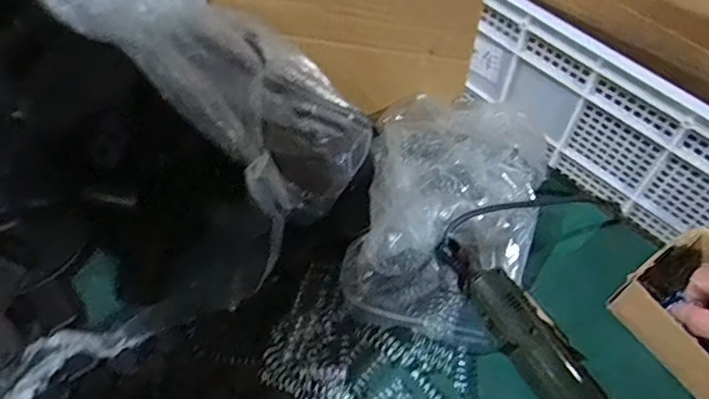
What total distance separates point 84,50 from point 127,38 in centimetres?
4.8

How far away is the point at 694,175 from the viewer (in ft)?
2.954

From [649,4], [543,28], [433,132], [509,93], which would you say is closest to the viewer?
[433,132]

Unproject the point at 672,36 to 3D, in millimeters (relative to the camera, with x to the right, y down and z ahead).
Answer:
(428, -220, 776)

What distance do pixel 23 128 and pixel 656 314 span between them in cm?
54.0

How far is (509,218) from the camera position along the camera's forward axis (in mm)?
518

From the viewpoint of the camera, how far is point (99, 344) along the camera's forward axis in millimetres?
466

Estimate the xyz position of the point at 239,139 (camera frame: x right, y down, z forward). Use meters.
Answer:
(-0.095, -0.050, 0.478)

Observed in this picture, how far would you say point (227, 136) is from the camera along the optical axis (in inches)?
18.79

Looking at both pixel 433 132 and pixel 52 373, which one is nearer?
pixel 52 373

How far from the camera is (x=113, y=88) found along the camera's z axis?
19.11 inches

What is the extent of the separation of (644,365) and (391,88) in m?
0.328

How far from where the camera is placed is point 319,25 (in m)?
0.511

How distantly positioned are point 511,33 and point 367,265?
2.267 feet

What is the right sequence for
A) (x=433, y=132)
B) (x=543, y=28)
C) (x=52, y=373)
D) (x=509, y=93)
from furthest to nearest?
1. (x=509, y=93)
2. (x=543, y=28)
3. (x=433, y=132)
4. (x=52, y=373)

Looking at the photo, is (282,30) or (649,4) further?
(649,4)

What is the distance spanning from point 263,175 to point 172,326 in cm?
15.8

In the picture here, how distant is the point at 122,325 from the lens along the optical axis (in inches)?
19.30

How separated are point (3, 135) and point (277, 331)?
0.282 m

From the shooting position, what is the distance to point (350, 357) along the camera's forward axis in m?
0.475

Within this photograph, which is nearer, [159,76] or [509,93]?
[159,76]

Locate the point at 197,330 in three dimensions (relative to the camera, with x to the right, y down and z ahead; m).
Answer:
(-0.131, 0.110, 0.484)

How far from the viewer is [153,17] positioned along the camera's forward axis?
0.459 metres
